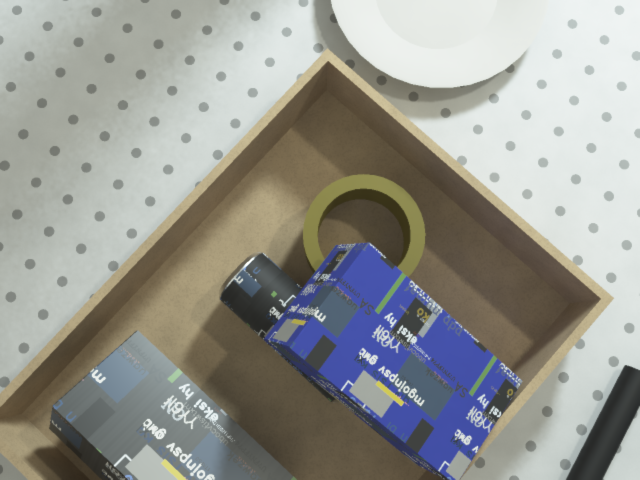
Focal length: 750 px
What depth does the camera see the box at pixel <395, 359> at? Report lengths in cm. Leave out the unit.
53.3

how far the surface at <406, 47> from the box at pixel <395, 359>
Report lengths in cm. Leave out the unit.
29.8

nearer the camera? the surface at <629, 290> or the surface at <445, 331>
surface at <445, 331>

From where this photo was taken, how far away is the surface at <492, 21>? Report lengths in cm. Leave out the unit.
68.2

Find the real distance, not the image one, between the surface at <459, 307> and the surface at <504, 31>. Report lengths in cm. Leave out the unit.
25.2

How far away does the surface at <406, 47> sit from the point where this was shot? Report lengths in cm. Leave out the unit.
67.7

